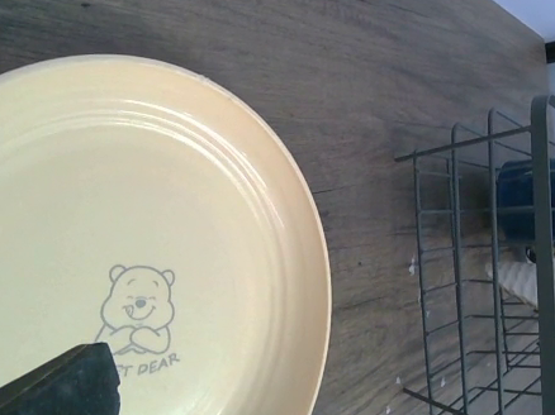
Of right or left, which half of the picture contains the part of the plate seen at column 119, row 205?
left
If the image is split into two equal columns numbered 0 and 1 from the right, which holds the plate seen at column 119, row 205, column 0 or column 1?
column 1
